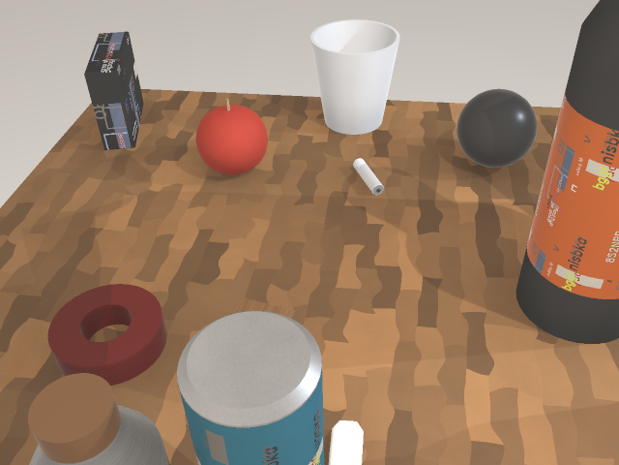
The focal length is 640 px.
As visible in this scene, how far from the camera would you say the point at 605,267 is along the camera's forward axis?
0.363 meters

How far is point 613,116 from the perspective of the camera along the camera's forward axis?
1.025 ft

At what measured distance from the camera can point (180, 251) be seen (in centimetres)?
48.4

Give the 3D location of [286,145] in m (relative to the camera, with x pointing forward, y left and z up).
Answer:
(0.598, 0.021, 0.081)

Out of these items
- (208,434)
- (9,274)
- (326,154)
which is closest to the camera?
(208,434)

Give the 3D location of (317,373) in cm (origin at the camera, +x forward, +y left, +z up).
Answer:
(22.8, -0.3, -5.0)

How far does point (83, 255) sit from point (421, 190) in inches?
10.89

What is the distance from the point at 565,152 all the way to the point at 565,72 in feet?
8.243

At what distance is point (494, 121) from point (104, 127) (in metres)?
0.346

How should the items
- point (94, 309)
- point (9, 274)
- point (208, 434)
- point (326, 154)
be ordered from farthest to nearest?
point (326, 154) > point (9, 274) > point (94, 309) > point (208, 434)

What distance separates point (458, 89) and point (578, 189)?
2.277m

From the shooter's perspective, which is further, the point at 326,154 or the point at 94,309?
the point at 326,154

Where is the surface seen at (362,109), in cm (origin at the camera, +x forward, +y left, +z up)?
(59.0, -4.9, 11.4)

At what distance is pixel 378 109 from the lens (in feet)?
1.971

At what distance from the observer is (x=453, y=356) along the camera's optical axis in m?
0.398

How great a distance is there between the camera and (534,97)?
244.6 cm

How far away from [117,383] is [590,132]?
0.304 m

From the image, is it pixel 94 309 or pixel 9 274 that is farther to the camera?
pixel 9 274

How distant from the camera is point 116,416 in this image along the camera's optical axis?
0.769 ft

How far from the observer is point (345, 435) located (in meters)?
0.346

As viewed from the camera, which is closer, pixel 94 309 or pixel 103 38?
pixel 94 309

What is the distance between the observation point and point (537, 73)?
8.553 ft

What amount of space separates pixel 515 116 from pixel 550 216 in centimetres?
16.7
